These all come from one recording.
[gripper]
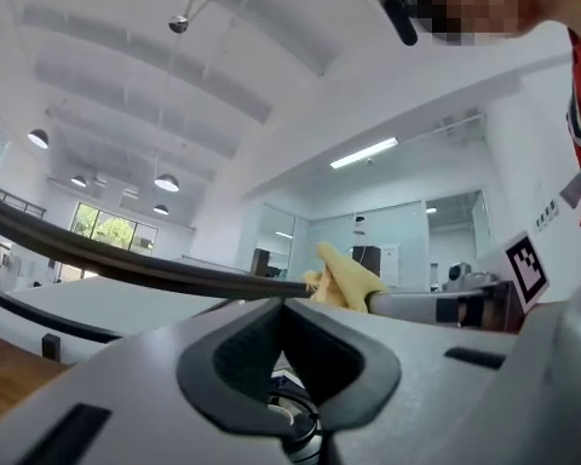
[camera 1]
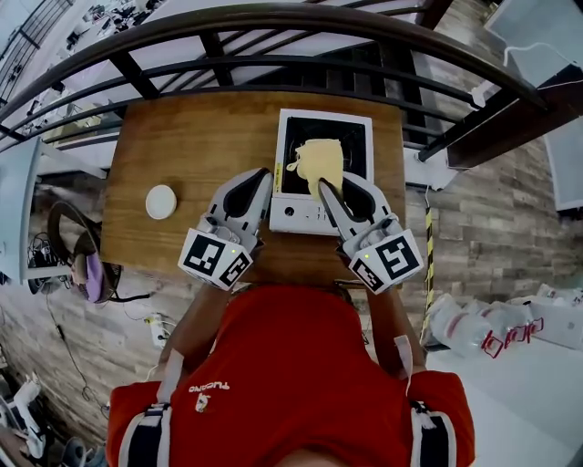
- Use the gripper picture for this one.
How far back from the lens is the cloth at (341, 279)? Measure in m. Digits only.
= 0.15
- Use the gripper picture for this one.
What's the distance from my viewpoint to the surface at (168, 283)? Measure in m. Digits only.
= 0.42
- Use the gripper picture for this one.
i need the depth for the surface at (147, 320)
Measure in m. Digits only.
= 1.56
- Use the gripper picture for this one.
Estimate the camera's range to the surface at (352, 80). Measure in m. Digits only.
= 1.58
